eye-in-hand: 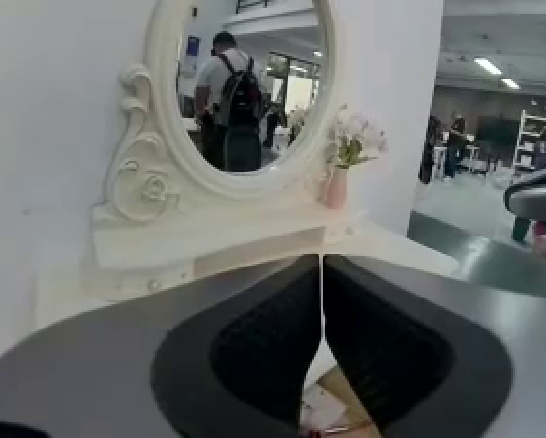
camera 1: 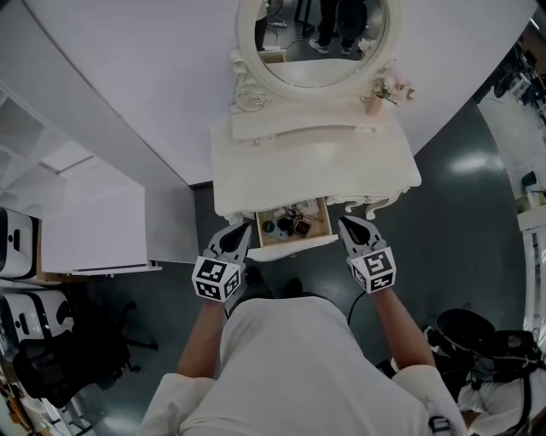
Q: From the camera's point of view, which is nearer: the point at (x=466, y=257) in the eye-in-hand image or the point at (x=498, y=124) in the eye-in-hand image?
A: the point at (x=466, y=257) in the eye-in-hand image
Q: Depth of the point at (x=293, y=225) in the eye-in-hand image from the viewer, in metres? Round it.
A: 0.8 metres
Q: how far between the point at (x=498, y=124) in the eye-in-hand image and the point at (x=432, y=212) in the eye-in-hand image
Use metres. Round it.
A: 2.7 metres
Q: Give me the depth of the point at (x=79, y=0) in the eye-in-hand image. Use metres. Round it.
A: 0.4 metres
